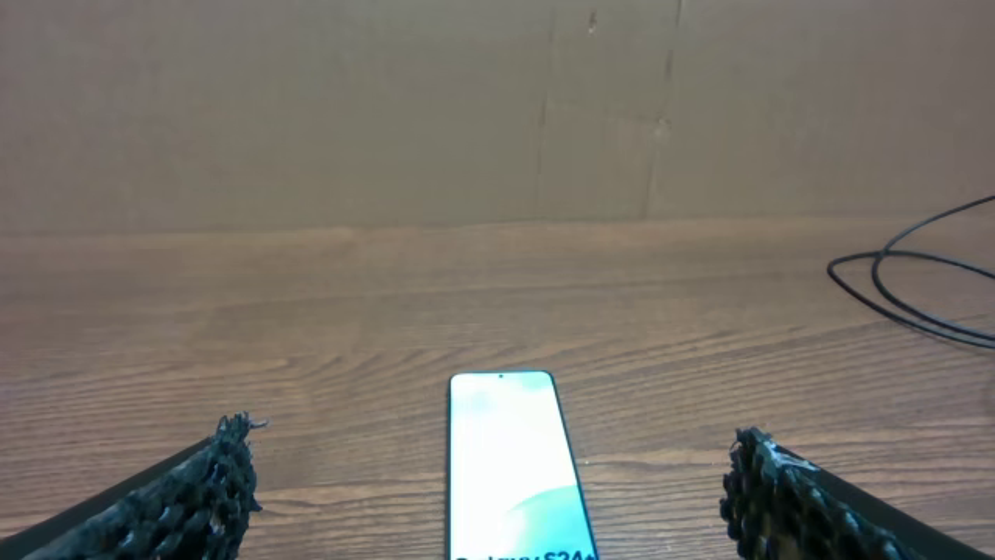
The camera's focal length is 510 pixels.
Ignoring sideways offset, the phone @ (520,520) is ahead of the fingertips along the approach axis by 11.1 centimeters.
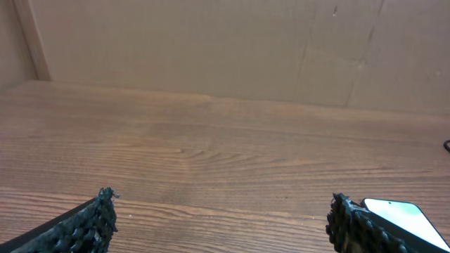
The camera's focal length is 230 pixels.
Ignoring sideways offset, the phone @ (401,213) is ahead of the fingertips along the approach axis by 15.1 centimeters.
